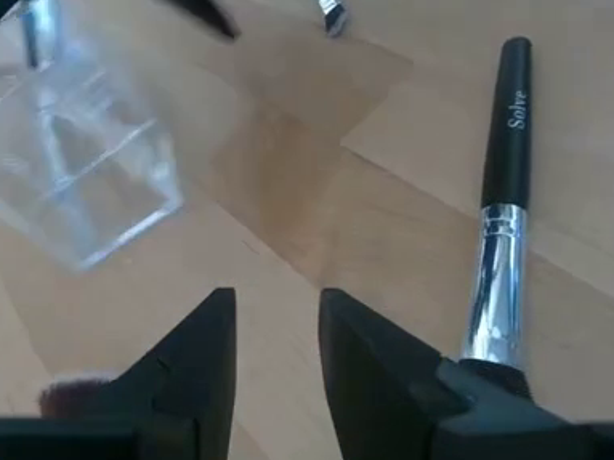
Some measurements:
Question: Which of these two is further from the camera: the silver-collared brush @ column 500, row 209, the point at column 390, row 347? Don't guess: give "None" if it isn't shown.
Answer: the silver-collared brush @ column 500, row 209

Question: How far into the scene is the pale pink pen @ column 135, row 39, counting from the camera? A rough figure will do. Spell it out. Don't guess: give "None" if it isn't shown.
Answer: None

